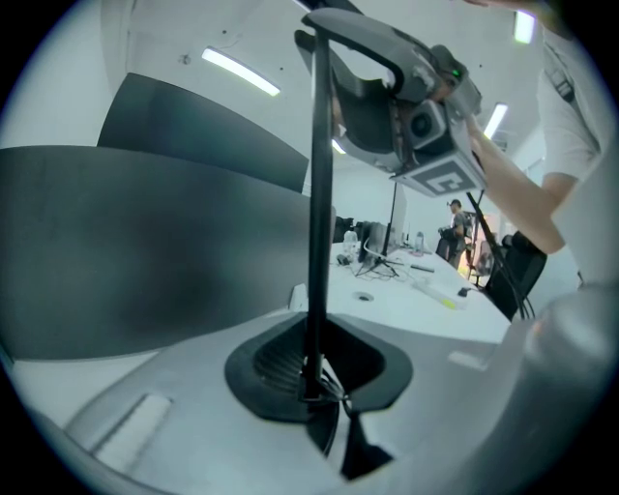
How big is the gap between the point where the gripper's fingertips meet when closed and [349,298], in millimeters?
360

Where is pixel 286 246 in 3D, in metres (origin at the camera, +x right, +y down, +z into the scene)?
(-0.049, -0.001, 0.296)

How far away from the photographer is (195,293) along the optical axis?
0.173 meters

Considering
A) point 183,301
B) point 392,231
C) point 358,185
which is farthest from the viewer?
point 358,185

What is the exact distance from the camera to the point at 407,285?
1.790 ft

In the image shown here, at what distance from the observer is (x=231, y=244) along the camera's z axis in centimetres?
20.6

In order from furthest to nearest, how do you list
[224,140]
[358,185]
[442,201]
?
1. [358,185]
2. [442,201]
3. [224,140]

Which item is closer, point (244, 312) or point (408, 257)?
point (244, 312)

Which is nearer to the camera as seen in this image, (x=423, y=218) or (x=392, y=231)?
(x=392, y=231)

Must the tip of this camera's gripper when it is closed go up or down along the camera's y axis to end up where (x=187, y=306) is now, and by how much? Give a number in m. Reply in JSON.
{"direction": "down", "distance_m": 0.034}

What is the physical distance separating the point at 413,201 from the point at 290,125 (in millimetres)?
3708

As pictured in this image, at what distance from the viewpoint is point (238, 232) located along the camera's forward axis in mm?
211

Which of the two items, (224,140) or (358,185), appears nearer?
(224,140)

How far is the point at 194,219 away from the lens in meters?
0.159

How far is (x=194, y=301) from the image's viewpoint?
17.3 centimetres

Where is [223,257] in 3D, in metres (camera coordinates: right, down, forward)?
(-0.130, 0.017, 0.200)

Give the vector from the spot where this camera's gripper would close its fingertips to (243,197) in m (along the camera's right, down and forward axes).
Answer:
(-0.111, -0.128, 0.095)

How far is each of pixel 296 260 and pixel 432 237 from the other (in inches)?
160.70

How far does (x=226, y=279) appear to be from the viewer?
0.688ft

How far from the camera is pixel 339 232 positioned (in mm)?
2748

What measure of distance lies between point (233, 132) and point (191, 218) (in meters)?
0.311

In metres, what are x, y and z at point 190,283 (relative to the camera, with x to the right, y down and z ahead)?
(-0.167, 0.052, 0.166)

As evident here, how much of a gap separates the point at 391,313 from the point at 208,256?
0.437 meters

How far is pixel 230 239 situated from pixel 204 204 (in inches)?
2.48

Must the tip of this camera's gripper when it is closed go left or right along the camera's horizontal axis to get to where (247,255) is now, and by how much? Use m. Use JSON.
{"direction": "left", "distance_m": 0.113}

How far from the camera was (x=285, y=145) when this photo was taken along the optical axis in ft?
1.469

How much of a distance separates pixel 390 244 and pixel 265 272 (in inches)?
22.69
